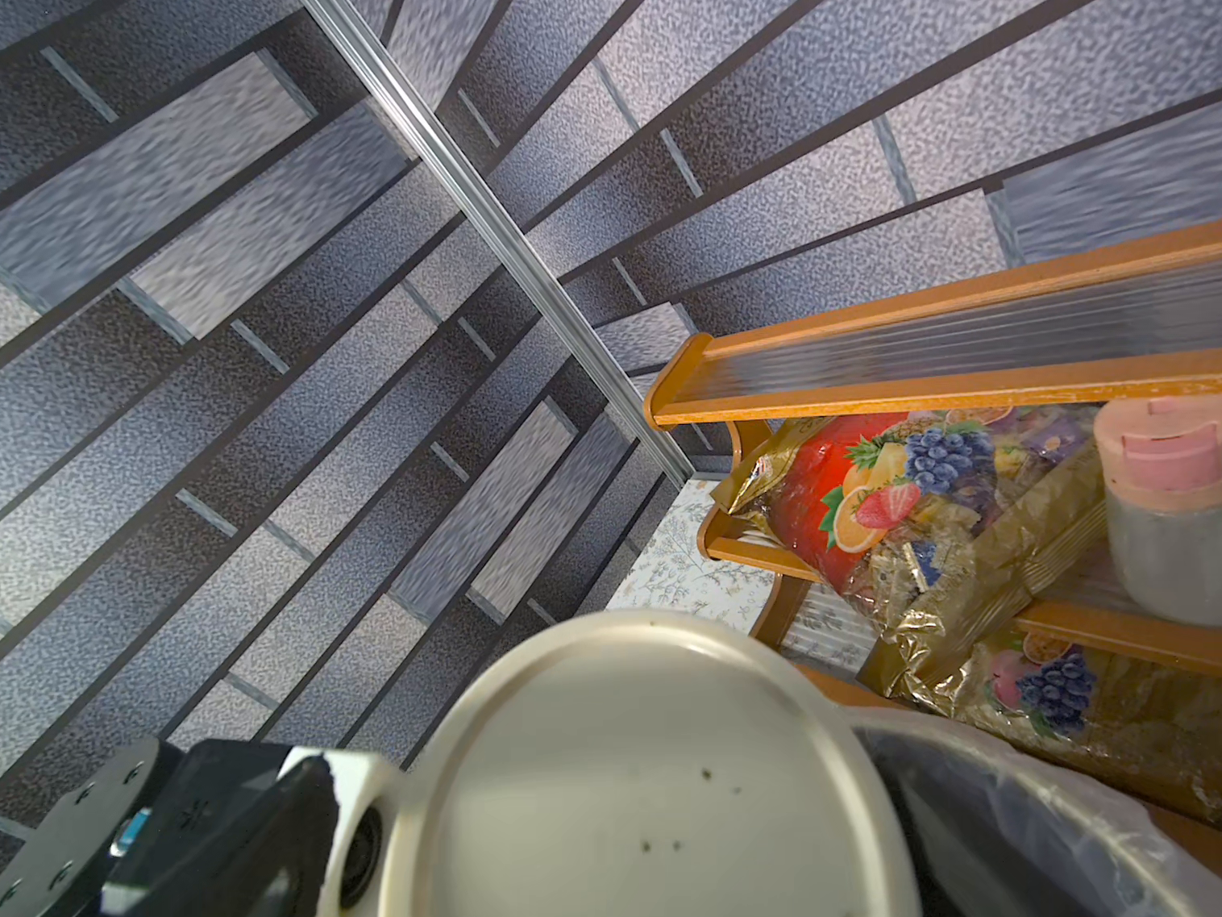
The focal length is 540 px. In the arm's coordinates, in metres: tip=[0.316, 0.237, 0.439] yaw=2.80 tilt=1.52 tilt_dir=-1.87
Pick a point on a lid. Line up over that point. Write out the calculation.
Lid: pixel (649, 802)
Spot straight below the gripper: (598, 784)
Gap right in the image ≈ 0.010 m
Gap up in the image ≈ -0.006 m
Image right, in the arm's axes = (cos(yaw), sin(yaw)) = (cos(2.80), sin(2.80)) = (-0.942, 0.335)
Image up, in the arm's axes = (-sin(yaw), cos(yaw)) = (-0.335, -0.942)
Move = gap right * image right + gap up * image up = 0.010 * (-0.942, 0.335) + (-0.006) * (-0.335, -0.942) = (-0.007, 0.009) m
Target = tip + move = (0.316, 0.237) + (-0.007, 0.009) = (0.309, 0.246) m
Distance to move = sqrt((-0.007)^2 + 0.009^2) = 0.011 m
Lined up before the move (within 0.02 m)? 0.011 < 0.02, so yes
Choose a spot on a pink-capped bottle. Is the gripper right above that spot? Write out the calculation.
Pink-capped bottle: pixel (1203, 546)
Spot straight below the gripper: (598, 784)
Gap right in the image ≈ 0.190 m
Gap up in the image ≈ 0.147 m
Image right, in the arm's axes = (cos(yaw), sin(yaw)) = (cos(2.80), sin(2.80)) = (-0.942, 0.335)
Image up, in the arm's axes = (-sin(yaw), cos(yaw)) = (-0.335, -0.942)
Move = gap right * image right + gap up * image up = 0.190 * (-0.942, 0.335) + 0.147 * (-0.335, -0.942) = (-0.228, -0.075) m
Target = tip + move = (0.316, 0.237) + (-0.228, -0.075) = (0.088, 0.162) m
Distance to move = sqrt((-0.228)^2 + (-0.075)^2) = 0.240 m
Lined up (within 0.02 m)? 0.240 >= 0.02, so no
